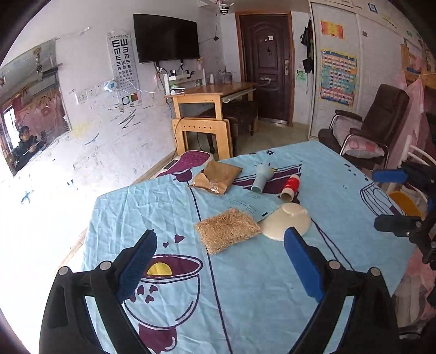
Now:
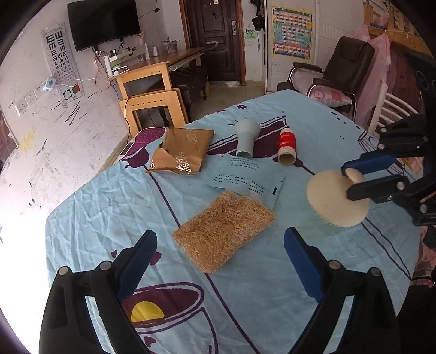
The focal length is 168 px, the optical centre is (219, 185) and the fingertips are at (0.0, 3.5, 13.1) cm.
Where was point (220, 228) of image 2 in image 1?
[223, 226]
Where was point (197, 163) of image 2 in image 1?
[223, 188]
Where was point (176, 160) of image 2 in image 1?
[210, 183]
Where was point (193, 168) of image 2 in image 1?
[220, 191]
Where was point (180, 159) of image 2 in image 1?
[213, 183]
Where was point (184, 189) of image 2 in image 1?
[210, 203]
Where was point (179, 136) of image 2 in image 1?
[217, 167]
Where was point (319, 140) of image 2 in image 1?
[323, 186]
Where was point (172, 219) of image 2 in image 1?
[198, 219]
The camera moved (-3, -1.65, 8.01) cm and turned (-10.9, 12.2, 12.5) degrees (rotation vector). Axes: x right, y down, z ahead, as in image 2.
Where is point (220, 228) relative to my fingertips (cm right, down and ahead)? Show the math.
Match in image 1: (223, 226)
Lens distortion: small
Without the rotation = (223, 226) rotated by (10.9, -12.2, -12.5) degrees = (193, 196)
Parallax in y = 196 - 228 = -32 px
Pixels from centre = 196 - 185 = 11 px
Depth = (focal length * move down - pixels from centre * move ahead) / parallax = (168 * (-1.65) - 11 * 8.01) / (-32) = (-277.2 - 88.11) / (-32) = -365.31 / (-32) = 11.4 cm
Right of the camera = (x - centre x) * depth / focal length = (220 - 219) * 11.4 / 168 = 0.1 cm
Down from the camera = (y - centre y) * depth / focal length = (228 - 185) * 11.4 / 168 = 2.9 cm
From the fingertips = (right, down, depth) - fingertips = (0.1, 2.9, 11.4) - (0.0, 3.5, 13.1) = (0.1, -0.6, -1.7) cm
Is that point where the fingertips would close? yes
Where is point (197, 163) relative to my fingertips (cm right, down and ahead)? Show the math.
Match in image 1: (223, 188)
Lens distortion: small
Without the rotation = (223, 188) rotated by (10.9, -12.2, -12.5) degrees = (184, 159)
Parallax in x = 184 - 197 = -13 px
Pixels from centre = 184 - 219 = -35 px
Depth = (focal length * move right - pixels from centre * move ahead) / parallax = (168 * (-3) - (-35) * 8.01) / (-13) = (-504 - (-280.35)) / (-13) = -223.65 / (-13) = 17.2 cm
Right of the camera = (x - centre x) * depth / focal length = (197 - 219) * 17.2 / 168 = -2.3 cm
Down from the camera = (y - centre y) * depth / focal length = (163 - 185) * 17.2 / 168 = -2.3 cm
From the fingertips = (right, down, depth) - fingertips = (-2.3, -2.3, 17.2) - (0.0, 3.5, 13.1) = (-2.3, -5.8, 4.1) cm
Is that point where the fingertips would close? no
